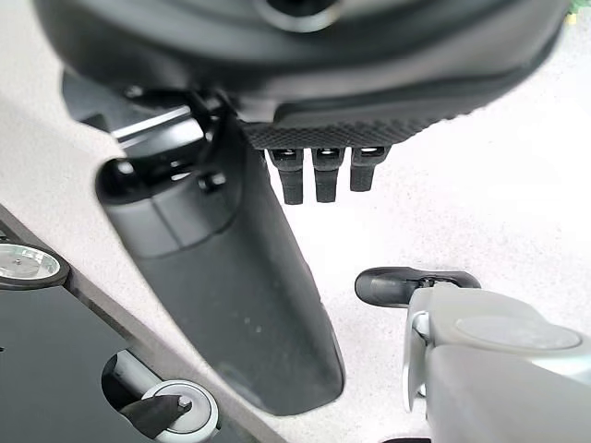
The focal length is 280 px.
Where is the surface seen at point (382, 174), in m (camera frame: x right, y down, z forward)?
(0.161, -0.097, 0.491)

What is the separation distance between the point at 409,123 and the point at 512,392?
8.6 centimetres

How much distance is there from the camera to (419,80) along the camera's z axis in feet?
0.16

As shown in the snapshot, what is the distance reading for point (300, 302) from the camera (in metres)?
0.08

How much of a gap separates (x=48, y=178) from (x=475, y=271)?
939mm

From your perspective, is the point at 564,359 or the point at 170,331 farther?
the point at 170,331

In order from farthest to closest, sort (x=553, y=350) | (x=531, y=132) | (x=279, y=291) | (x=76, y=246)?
(x=76, y=246) → (x=531, y=132) → (x=553, y=350) → (x=279, y=291)

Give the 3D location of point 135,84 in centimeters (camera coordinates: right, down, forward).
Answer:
(-2.7, -2.5, 4.8)

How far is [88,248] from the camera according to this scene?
624 millimetres

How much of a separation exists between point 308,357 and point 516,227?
0.51m

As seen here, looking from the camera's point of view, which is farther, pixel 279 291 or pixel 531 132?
pixel 531 132

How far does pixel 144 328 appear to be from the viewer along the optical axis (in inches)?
22.50

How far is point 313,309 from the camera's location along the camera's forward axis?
0.276ft

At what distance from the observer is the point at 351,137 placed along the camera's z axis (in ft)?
0.26

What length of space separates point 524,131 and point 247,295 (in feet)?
1.86

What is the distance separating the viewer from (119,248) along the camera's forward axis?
597mm

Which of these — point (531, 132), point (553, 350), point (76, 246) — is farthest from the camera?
point (76, 246)

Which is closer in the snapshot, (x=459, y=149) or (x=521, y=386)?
(x=521, y=386)

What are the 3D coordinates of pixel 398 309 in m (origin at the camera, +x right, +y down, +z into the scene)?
(0.186, 0.140, 0.482)

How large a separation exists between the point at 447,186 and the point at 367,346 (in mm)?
311

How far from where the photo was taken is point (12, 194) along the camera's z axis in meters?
0.71

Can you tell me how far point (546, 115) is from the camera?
17.08 inches

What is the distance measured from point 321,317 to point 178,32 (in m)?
0.08
